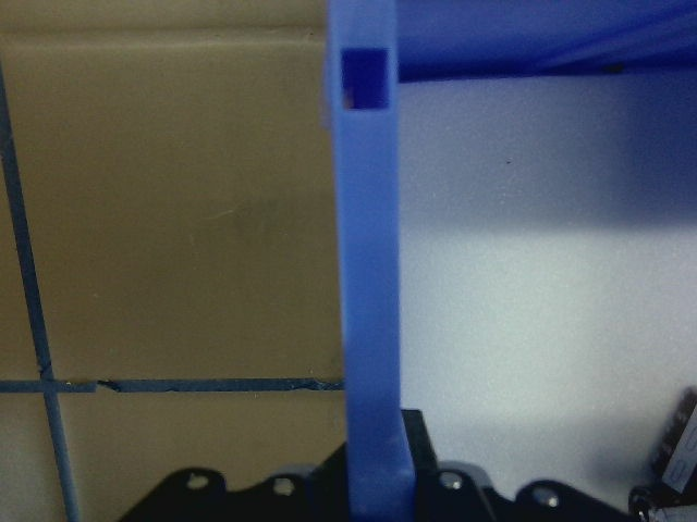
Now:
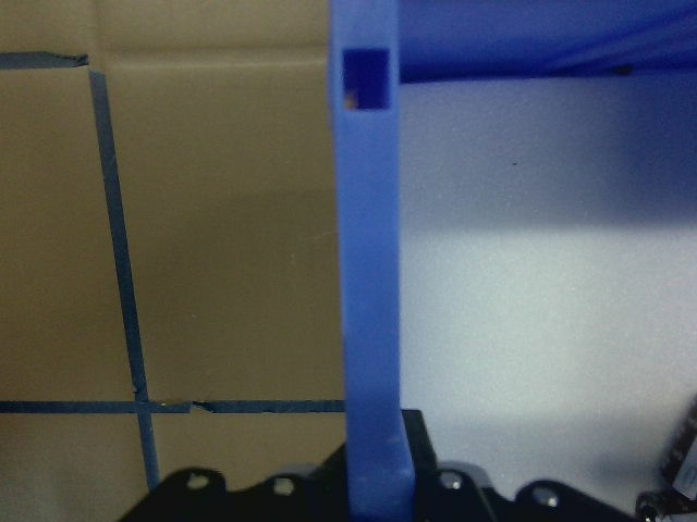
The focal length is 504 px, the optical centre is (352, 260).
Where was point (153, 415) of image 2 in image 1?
[59, 395]
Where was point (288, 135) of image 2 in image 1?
[182, 116]
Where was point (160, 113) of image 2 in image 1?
[56, 93]
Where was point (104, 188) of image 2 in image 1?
[2, 167]
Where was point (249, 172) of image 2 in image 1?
[146, 152]
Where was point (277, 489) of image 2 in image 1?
on the gripper
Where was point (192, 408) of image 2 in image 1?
[97, 387]
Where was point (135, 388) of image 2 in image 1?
[40, 367]
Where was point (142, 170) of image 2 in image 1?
[39, 149]
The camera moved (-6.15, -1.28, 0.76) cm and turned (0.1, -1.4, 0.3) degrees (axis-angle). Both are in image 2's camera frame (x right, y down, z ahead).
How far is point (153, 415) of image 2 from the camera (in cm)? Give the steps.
Same point in image 1: (59, 395)
Lens distortion: small
With the camera's turn undone = (59, 395) rotated by (-0.1, 1.4, -0.3) degrees = (76, 396)
Parallax in x = 76 − 153 = -77 px
Pixels from centre = 76 − 352 = -276 px
Depth = (focal length × move right − pixels from centre × move ahead) ÷ parallax = (504 × (-6.15) − (-276) × 0.76) ÷ (-77) = (-3099.6 − (-209.76)) ÷ (-77) = -2889.84 ÷ (-77) = 37.5 cm
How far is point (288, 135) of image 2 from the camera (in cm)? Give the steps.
Same point in image 1: (182, 116)
Lens distortion: small
With the camera's turn undone = (182, 116) rotated by (-0.1, 1.4, -0.3) degrees = (195, 119)
Parallax in x = 195 − 288 = -93 px
Pixels from centre = 195 − 352 = -157 px
Depth = (focal length × move right − pixels from centre × move ahead) ÷ parallax = (504 × (-6.15) − (-157) × 0.76) ÷ (-93) = (-3099.6 − (-119.32)) ÷ (-93) = -2980.28 ÷ (-93) = 32.0 cm
